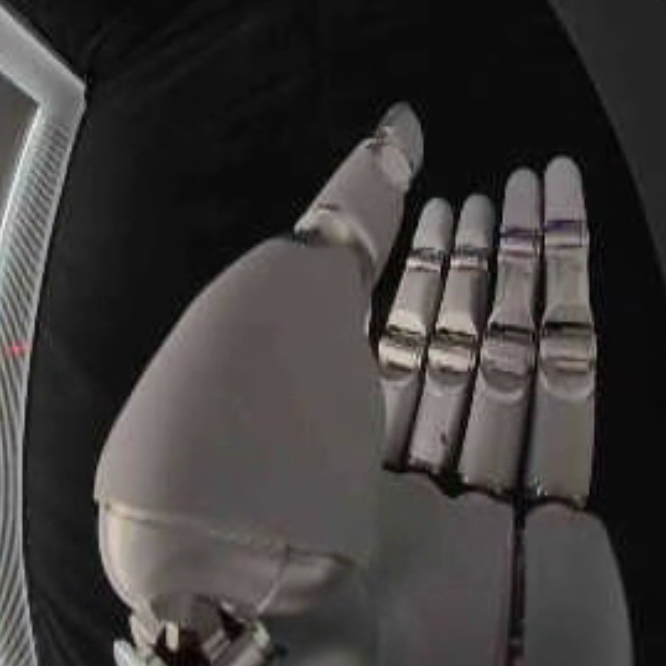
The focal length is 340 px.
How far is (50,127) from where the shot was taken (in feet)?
4.085

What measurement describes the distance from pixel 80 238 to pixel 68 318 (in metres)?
0.264

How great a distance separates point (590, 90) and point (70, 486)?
175.4 centimetres

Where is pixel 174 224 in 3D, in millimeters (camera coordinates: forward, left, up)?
(885, 456, 240)

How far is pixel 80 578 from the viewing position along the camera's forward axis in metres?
0.915

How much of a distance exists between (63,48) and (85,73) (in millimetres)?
181

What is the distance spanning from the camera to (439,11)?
634 mm

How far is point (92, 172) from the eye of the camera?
117.0 centimetres

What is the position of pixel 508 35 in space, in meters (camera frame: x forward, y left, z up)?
(0.565, -0.395, 0.514)

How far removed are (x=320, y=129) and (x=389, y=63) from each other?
0.210 m

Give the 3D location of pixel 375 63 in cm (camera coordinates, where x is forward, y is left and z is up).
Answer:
(68.7, -10.0, 50.7)

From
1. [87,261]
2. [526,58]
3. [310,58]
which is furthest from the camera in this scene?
[87,261]

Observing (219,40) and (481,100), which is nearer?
(481,100)

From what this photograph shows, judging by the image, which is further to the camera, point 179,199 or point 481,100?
point 179,199

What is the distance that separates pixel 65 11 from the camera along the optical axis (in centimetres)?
102.3

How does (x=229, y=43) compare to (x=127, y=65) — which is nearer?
(x=229, y=43)

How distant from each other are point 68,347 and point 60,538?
1.956 ft

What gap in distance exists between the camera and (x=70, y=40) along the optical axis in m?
1.175

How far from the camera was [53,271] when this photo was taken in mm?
1207

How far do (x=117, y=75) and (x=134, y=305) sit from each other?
42.20 inches

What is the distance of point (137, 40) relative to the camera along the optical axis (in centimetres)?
122.3

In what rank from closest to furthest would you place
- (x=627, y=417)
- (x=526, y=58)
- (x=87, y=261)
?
1. (x=627, y=417)
2. (x=526, y=58)
3. (x=87, y=261)

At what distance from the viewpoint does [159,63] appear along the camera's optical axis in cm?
107.6
